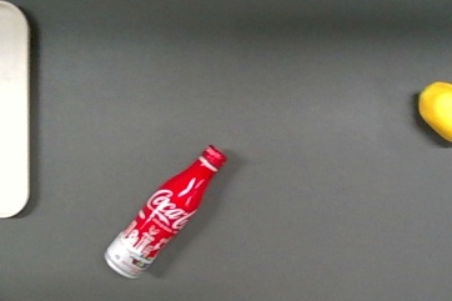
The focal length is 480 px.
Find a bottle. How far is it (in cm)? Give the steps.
Position in the image: (162, 214)
Opposite edges: (116, 272), (219, 150)
Size in the image = sqrt((219 - 116)^2 + (272 - 150)^2) = 160 px
True size ≈ 20.0 cm
Depth = focal length * true size / size in the image = 480 * 20.0 / 160 = 60.0 cm
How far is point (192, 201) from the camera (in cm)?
57.5
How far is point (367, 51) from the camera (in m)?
0.593
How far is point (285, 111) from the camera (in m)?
0.603
